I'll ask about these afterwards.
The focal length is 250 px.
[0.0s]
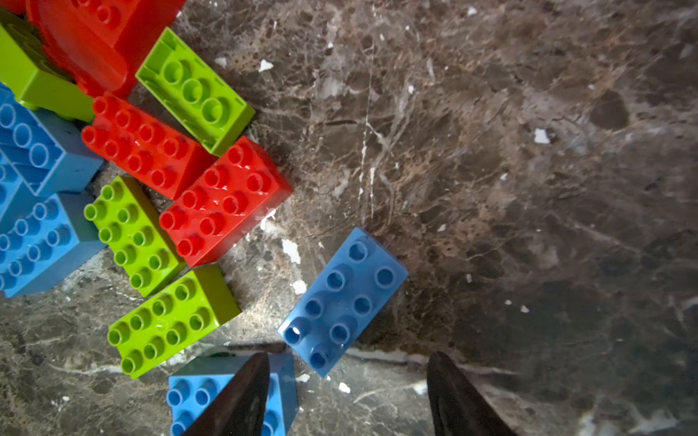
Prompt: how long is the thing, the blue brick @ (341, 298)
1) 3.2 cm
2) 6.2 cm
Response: 2) 6.2 cm

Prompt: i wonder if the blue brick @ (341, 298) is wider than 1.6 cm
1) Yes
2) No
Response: 1) Yes

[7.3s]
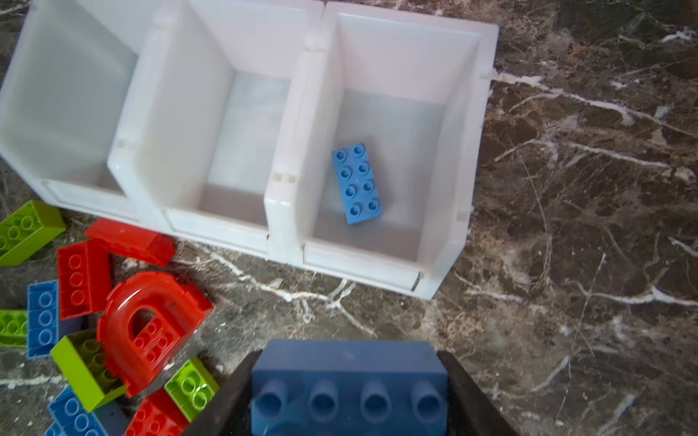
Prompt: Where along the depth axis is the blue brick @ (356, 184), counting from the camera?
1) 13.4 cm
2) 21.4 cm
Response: 2) 21.4 cm

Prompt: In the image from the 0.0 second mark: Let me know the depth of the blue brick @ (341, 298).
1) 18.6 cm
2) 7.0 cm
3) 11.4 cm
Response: 3) 11.4 cm

